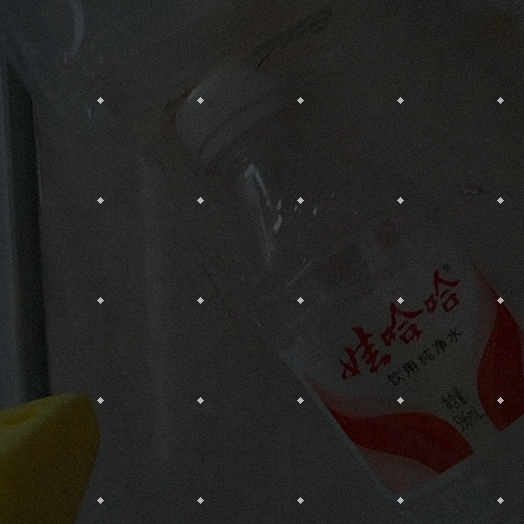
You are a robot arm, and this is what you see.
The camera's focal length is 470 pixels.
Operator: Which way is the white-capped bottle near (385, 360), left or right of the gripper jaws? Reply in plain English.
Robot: I'd say right.
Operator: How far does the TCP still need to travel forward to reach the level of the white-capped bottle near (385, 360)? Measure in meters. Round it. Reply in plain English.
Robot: Close to 0.02 m.
